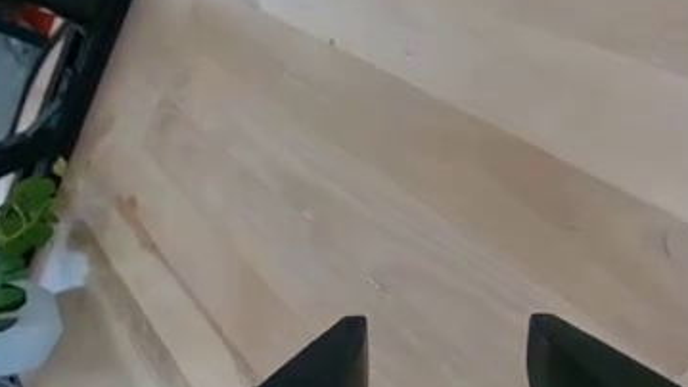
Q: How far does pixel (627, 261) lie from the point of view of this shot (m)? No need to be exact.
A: Around 0.22 metres.
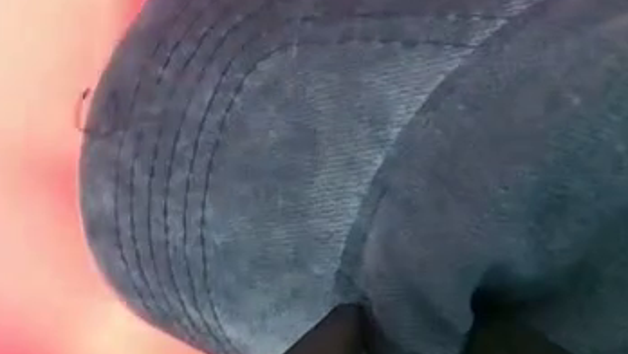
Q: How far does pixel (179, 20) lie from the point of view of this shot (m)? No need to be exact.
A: Around 0.11 metres.
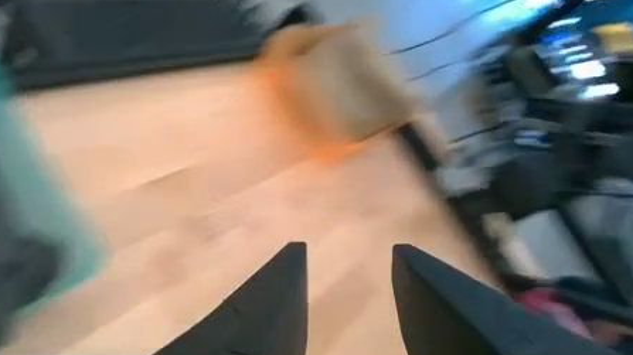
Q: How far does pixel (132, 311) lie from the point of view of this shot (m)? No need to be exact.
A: Around 0.35 metres.
